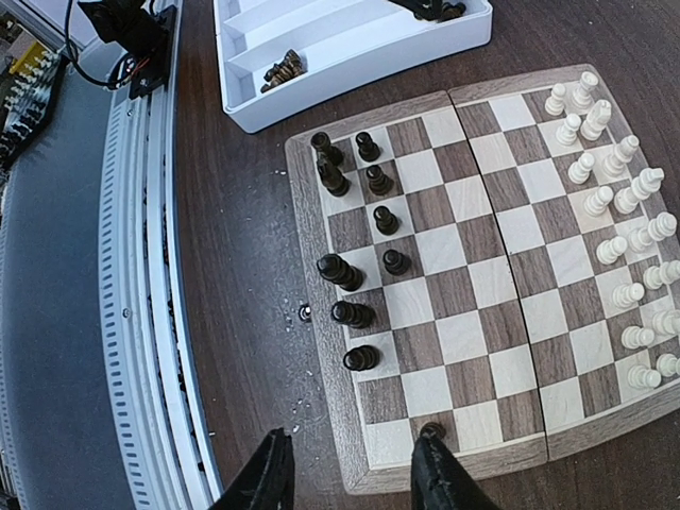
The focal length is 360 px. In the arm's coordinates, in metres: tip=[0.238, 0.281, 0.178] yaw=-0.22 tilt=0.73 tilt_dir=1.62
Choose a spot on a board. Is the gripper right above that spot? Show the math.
Board: at (496, 334)
Going straight down, the gripper lands at: (402, 392)
Error right in the image ≈ 0.064 m
Error up in the image ≈ 0.035 m
Image right, in the arm's axes = (cos(yaw), sin(yaw)) = (cos(-0.22), sin(-0.22)) = (0.976, -0.218)
Image up, in the arm's axes = (-sin(yaw), cos(yaw)) = (0.218, 0.976)
Move = error right × image right + error up × image up = 0.064 × (0.976, -0.218) + 0.035 × (0.218, 0.976) = (0.070, 0.020) m
New position = tip + move = (0.238, 0.281) + (0.070, 0.020) = (0.308, 0.301) m
Distance to move = √(0.070² + 0.020²) = 0.073 m
Lined up (within 0.02 m)? 0.073 ≥ 0.02, so no
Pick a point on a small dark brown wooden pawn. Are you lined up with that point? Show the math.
Small dark brown wooden pawn: at (386, 220)
Going straight down, the gripper lands at: (402, 392)
Error right in the image ≈ -0.003 m
Error up in the image ≈ 0.112 m
Image right, in the arm's axes = (cos(yaw), sin(yaw)) = (cos(-0.22), sin(-0.22)) = (0.976, -0.218)
Image up, in the arm's axes = (-sin(yaw), cos(yaw)) = (0.218, 0.976)
Move = error right × image right + error up × image up = -0.003 × (0.976, -0.218) + 0.112 × (0.218, 0.976) = (0.021, 0.110) m
New position = tip + move = (0.238, 0.281) + (0.021, 0.110) = (0.259, 0.391) m
Distance to move = √(0.021² + 0.110²) = 0.112 m
Lined up (within 0.02 m)? 0.112 ≥ 0.02, so no
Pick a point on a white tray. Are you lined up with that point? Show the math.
White tray: at (351, 43)
Going straight down, the gripper lands at: (402, 392)
Error right in the image ≈ -0.030 m
Error up in the image ≈ 0.329 m
Image right, in the arm's axes = (cos(yaw), sin(yaw)) = (cos(-0.22), sin(-0.22)) = (0.976, -0.218)
Image up, in the arm's axes = (-sin(yaw), cos(yaw)) = (0.218, 0.976)
Move = error right × image right + error up × image up = -0.030 × (0.976, -0.218) + 0.329 × (0.218, 0.976) = (0.042, 0.328) m
New position = tip + move = (0.238, 0.281) + (0.042, 0.328) = (0.280, 0.609) m
Distance to move = √(0.042² + 0.328²) = 0.331 m
Lined up (within 0.02 m)? 0.331 ≥ 0.02, so no
